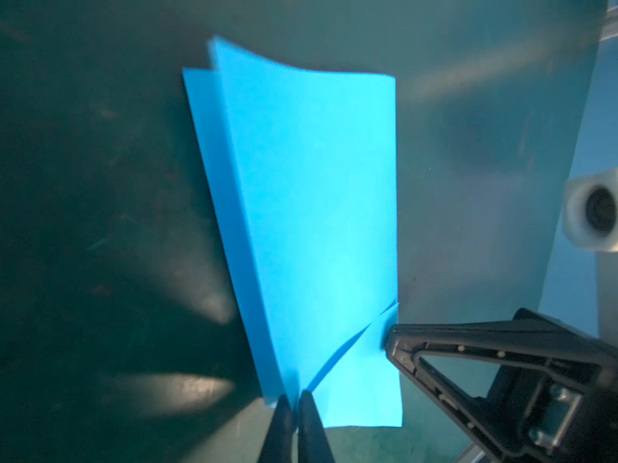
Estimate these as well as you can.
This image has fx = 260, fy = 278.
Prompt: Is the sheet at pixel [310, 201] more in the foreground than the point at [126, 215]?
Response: no

